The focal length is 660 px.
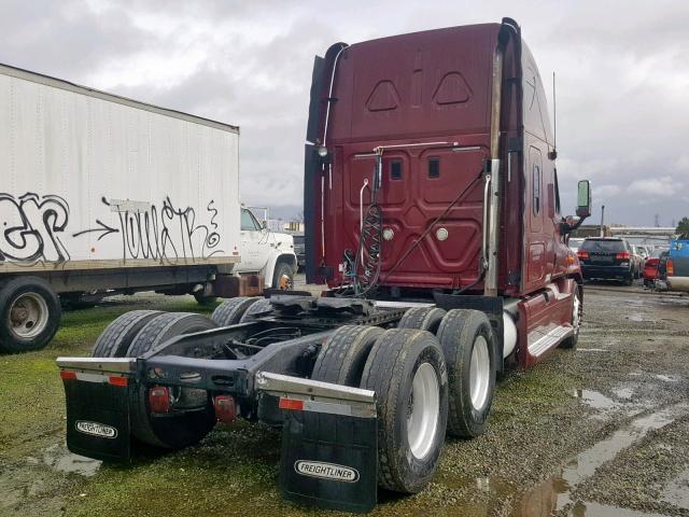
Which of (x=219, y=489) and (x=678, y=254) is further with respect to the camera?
(x=678, y=254)

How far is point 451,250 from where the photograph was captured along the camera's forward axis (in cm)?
655

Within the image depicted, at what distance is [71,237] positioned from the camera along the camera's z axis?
29.6 ft

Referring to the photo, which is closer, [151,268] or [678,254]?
[151,268]

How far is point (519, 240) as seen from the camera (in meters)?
6.26

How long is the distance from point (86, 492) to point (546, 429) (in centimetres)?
340

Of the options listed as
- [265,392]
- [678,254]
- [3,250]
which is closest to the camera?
[265,392]

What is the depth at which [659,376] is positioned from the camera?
7367 millimetres

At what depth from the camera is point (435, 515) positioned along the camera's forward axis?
3562 mm

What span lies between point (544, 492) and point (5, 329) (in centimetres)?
681

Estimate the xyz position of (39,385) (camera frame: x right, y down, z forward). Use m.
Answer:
(-3.04, 1.26, 6.53)

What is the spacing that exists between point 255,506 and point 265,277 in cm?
1059

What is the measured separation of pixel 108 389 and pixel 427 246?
3.58 metres

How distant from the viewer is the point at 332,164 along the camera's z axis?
278 inches

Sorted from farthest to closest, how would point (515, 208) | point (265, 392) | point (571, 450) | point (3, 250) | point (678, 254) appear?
point (678, 254) → point (3, 250) → point (515, 208) → point (571, 450) → point (265, 392)

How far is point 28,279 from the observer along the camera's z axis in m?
8.48

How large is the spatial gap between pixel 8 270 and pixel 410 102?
5.42 meters

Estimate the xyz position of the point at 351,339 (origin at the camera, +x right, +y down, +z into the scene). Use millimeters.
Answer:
(43, 494, 3990)

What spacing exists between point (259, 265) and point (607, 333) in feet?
23.1

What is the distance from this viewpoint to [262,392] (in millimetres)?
3643

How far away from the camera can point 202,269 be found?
12.0 m

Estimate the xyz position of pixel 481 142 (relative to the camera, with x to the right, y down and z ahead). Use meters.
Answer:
(1.33, -1.12, 6.36)
